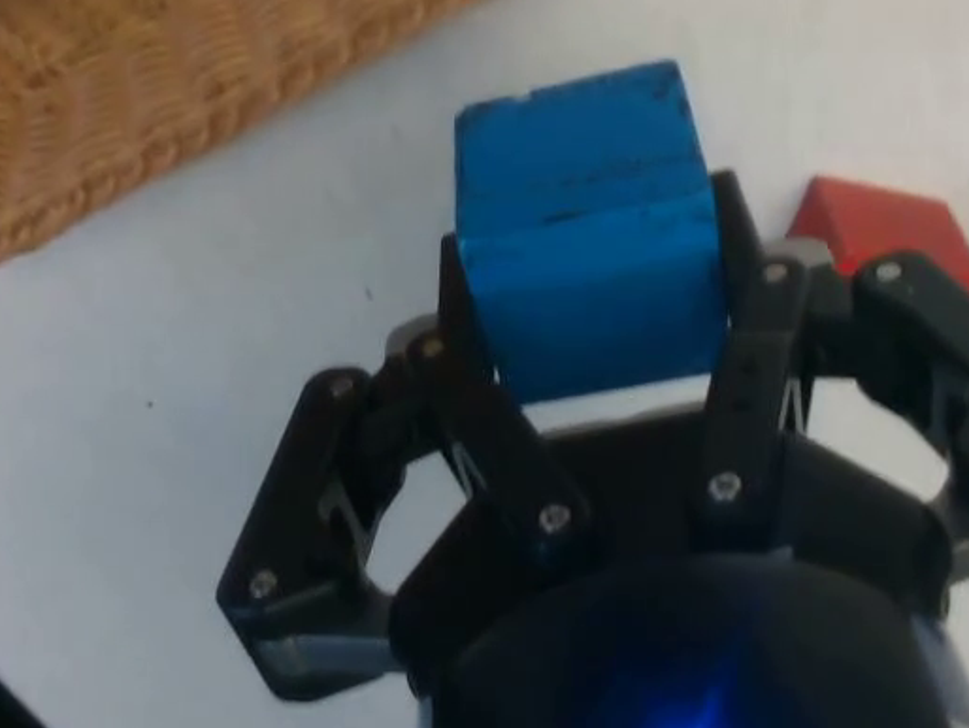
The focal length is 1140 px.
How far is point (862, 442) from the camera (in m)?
0.491
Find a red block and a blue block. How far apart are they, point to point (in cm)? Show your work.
Red block: pixel (864, 223), depth ≈ 39.0 cm
Blue block: pixel (589, 242), depth ≈ 19.4 cm
Difference across the image ≈ 12.3 cm
Depth difference = 39.0 - 19.4 = 19.6 cm
Distance = √(difference across the image² + depth difference²) = √(12.3² + 19.6²) = 23.1 cm
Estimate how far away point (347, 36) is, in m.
0.319
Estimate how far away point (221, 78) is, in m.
0.334
